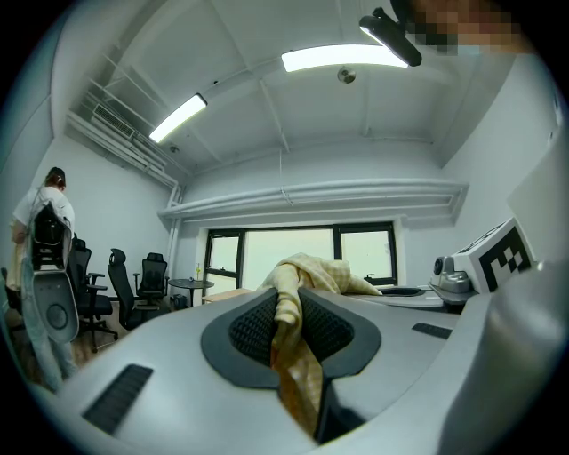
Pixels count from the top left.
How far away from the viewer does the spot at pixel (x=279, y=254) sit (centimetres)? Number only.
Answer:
245.3
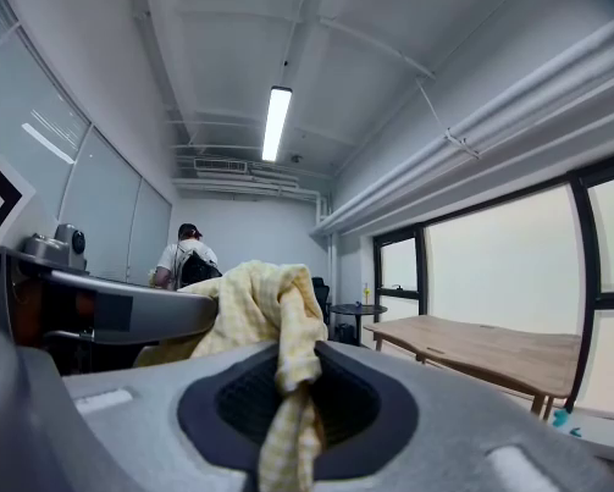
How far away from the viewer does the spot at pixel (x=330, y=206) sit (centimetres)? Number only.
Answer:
409.5
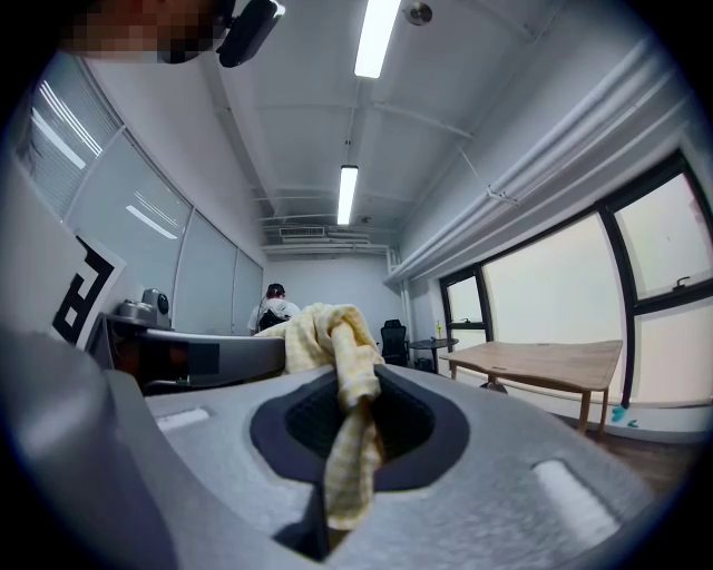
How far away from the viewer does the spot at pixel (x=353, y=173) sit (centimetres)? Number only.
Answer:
193.5
